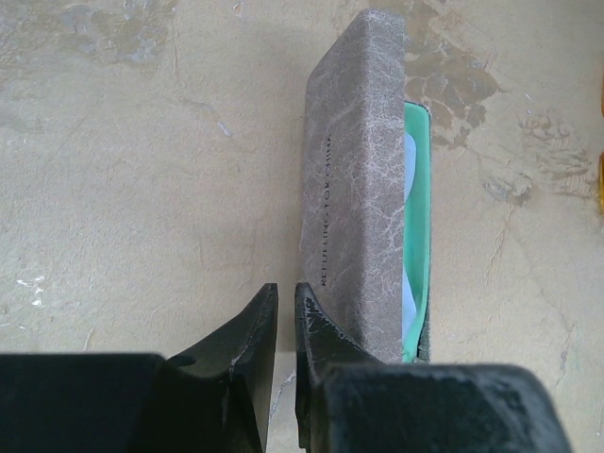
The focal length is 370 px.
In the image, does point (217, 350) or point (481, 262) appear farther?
point (481, 262)

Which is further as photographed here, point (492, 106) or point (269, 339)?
point (492, 106)

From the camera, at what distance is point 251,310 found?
0.357 ft

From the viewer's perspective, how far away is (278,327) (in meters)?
0.20

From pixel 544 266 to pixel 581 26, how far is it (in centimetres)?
21.0

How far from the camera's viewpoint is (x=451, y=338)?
23.6 centimetres

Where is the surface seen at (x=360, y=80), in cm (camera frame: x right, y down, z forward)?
(1.9, -5.2, 12.9)

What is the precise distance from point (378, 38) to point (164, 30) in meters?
0.13

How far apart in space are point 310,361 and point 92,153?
16.3 cm

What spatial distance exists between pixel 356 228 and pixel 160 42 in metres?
0.15

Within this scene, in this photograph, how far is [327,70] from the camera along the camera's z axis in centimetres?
15.6

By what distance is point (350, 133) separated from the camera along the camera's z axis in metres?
0.13

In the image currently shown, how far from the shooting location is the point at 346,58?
0.14 m

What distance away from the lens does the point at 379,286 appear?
118 millimetres

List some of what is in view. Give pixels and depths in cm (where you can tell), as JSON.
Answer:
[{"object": "grey case", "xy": [354, 170], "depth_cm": 12.8}, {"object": "glasses case", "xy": [354, 189]}]

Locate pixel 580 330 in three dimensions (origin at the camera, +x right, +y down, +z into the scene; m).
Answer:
(0.207, 0.076, 0.274)

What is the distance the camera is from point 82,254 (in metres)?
0.17
